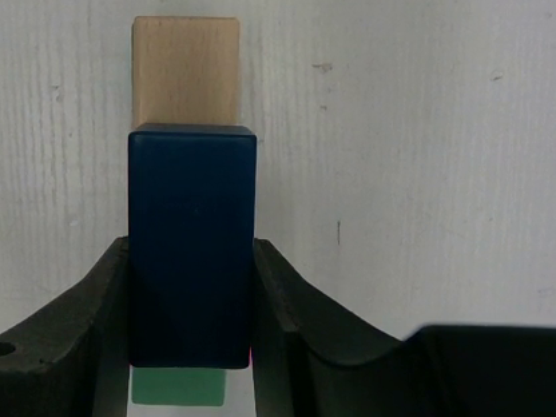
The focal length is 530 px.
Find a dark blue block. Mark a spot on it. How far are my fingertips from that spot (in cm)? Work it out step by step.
Where the fingertips would meet: pixel (195, 237), depth ≈ 14.9 cm
Dark blue block: pixel (191, 175), depth ≈ 12.3 cm
Ahead = object depth - fingertip depth = 12.3 - 14.9 = -2.6 cm
Right of the fingertips ≈ -0.1 cm
Down from the fingertips ≈ -1.8 cm
Distance = sqrt(ahead^2 + right^2 + down^2) = sqrt((-2.6)^2 + (-0.1)^2 + (-1.8)^2) = 3.2 cm
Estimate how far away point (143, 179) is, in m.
0.123
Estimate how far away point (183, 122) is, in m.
0.148
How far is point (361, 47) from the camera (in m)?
0.187
